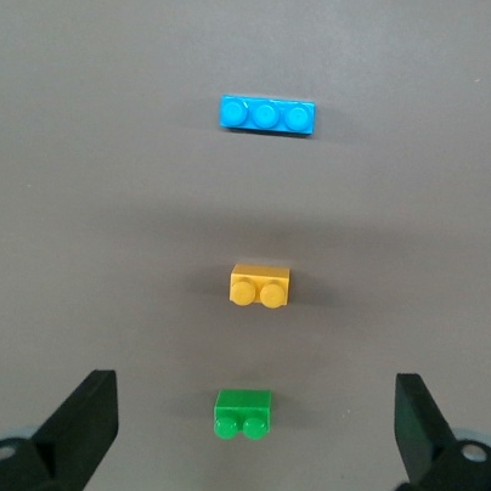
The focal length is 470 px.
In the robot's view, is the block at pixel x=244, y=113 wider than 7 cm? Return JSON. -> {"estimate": false}
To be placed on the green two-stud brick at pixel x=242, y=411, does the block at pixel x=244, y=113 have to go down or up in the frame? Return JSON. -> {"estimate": "down"}
